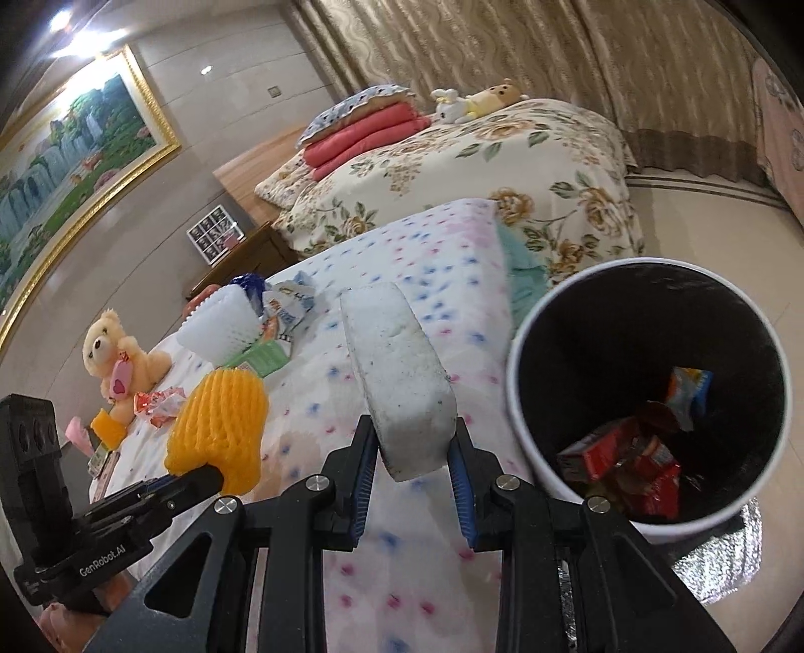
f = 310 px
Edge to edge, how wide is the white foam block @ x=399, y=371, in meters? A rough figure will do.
0.03 meters.
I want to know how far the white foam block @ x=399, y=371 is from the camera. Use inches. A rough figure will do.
4 inches.
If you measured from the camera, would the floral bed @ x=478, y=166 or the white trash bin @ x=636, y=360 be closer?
The white trash bin.
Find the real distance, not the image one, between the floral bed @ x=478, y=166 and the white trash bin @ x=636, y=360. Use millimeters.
696 millimeters.
